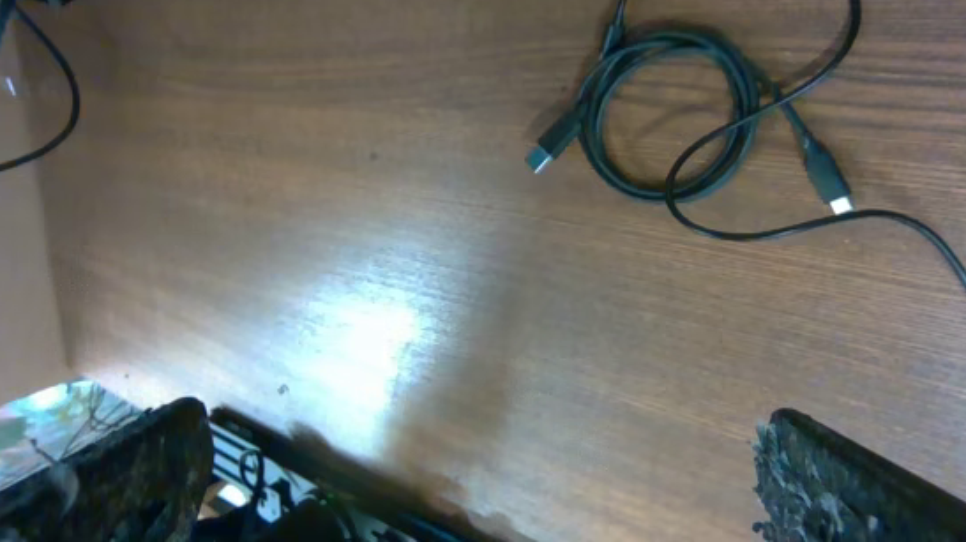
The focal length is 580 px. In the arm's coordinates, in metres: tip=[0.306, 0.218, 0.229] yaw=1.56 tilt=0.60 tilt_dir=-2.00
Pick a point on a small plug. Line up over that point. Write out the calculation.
Small plug: pixel (823, 172)
Where the gripper would land: (737, 217)
Gap right in the image: about 0.037 m
Gap up in the image: about 0.026 m
Image right, in the arm's axes = (cos(yaw), sin(yaw)) = (cos(1.56), sin(1.56)) = (0.011, 1.000)
Image up, in the arm's axes = (-sin(yaw), cos(yaw)) = (-1.000, 0.011)
Move = gap right * image right + gap up * image up = 0.037 * (0.011, 1.000) + 0.026 * (-1.000, 0.011) = (-0.026, 0.037) m
New position = tip + move = (0.306, 0.218) + (-0.026, 0.037) = (0.280, 0.255) m
Length of the move = sqrt((-0.026)^2 + 0.037^2) = 0.045 m
Lined up before moving (within 0.02 m)? 0.045 >= 0.02, so no
